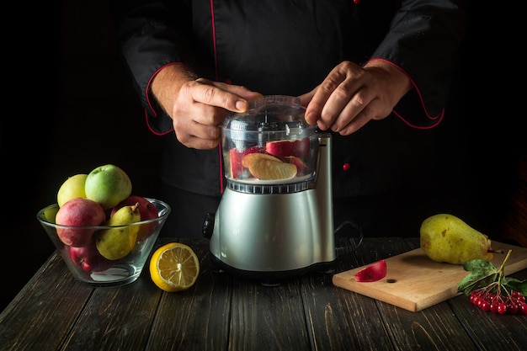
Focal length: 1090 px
* **the transparent blender jar at (x=269, y=143) range from camera (meters):** 1.39
* **the blender at (x=274, y=194) z distance from camera (meters):** 1.39
* **depth of the sliced apple inside blender at (x=268, y=167) (meters):** 1.39
* **nearer of the yellow pear at (x=453, y=240) and the surface at (x=187, y=27):** yellow pear at (x=453, y=240)
* **camera range to the glass bowl at (x=91, y=255) (meters):** 1.38
* **d(the transparent blender jar at (x=269, y=143), the yellow pear at (x=453, y=240)) (meters):** 0.28
